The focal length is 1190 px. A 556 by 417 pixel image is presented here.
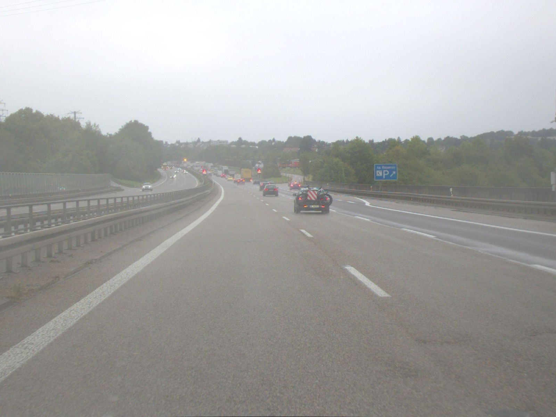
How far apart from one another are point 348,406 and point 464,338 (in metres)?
3.97

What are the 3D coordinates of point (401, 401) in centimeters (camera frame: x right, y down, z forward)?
(88, 136, 845)

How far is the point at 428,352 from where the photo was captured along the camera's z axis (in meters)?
10.9

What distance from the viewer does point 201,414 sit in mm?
7996

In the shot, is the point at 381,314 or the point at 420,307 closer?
the point at 381,314

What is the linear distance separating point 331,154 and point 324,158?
1.60 feet

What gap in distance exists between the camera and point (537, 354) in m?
11.0

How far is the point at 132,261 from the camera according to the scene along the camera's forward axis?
23.2m

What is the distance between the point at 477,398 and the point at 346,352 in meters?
2.35

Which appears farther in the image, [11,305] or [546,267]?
[546,267]

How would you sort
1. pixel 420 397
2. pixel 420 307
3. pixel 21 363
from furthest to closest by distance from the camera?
1. pixel 420 307
2. pixel 21 363
3. pixel 420 397

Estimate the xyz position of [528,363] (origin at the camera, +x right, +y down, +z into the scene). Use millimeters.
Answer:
(2179, 1345, 10421)

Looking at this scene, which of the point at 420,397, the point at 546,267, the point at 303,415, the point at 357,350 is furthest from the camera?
the point at 546,267

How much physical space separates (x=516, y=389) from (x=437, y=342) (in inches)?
107

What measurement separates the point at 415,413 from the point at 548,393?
1367 mm

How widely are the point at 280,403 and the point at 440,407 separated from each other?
1.12m

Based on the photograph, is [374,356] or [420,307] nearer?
[374,356]

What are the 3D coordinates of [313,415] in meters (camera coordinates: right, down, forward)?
(0.24, 1.37, 7.95)

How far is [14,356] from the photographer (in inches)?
418

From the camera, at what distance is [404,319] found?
539 inches

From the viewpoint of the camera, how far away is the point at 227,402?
8.53 meters

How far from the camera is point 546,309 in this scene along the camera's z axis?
48.0 ft

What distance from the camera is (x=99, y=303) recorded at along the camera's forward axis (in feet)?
49.9
